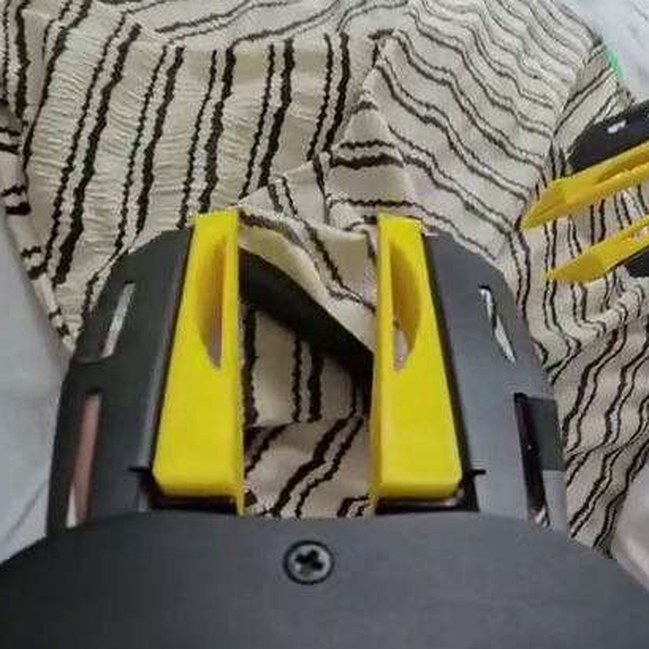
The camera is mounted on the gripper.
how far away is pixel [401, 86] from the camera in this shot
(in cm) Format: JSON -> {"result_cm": 23.4}
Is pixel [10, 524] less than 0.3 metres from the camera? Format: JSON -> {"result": true}
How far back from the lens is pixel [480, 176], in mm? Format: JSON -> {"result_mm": 269}
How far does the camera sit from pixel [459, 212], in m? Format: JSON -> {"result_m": 0.259}
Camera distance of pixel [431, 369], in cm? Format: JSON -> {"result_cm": 8.2}
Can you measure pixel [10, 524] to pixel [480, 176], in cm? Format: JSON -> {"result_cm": 32.6}
